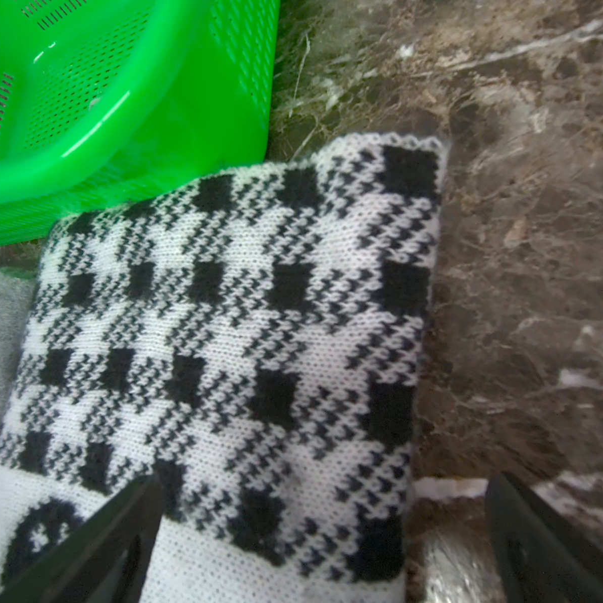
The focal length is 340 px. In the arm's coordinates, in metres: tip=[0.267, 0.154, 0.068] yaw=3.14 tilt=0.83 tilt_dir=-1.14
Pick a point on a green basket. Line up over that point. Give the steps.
Green basket: at (22, 114)
Spot straight below the gripper: (338, 485)
Error right in the image ≈ -0.344 m
Error up in the image ≈ 0.281 m
Image right, in the arm's axes = (cos(yaw), sin(yaw)) = (cos(3.14), sin(3.14)) = (-1.000, 0.002)
Image up, in the arm's axes = (-sin(yaw), cos(yaw)) = (-0.002, -1.000)
Move = error right × image right + error up × image up = -0.344 × (-1.000, 0.002) + 0.281 × (-0.002, -1.000) = (0.343, -0.282) m
New position = tip + move = (0.267, 0.154) + (0.343, -0.282) = (0.610, -0.128) m
Distance to move = √(0.343² + (-0.282)²) = 0.444 m
Lined up before moving (within 0.02 m)? 0.444 ≥ 0.02, so no
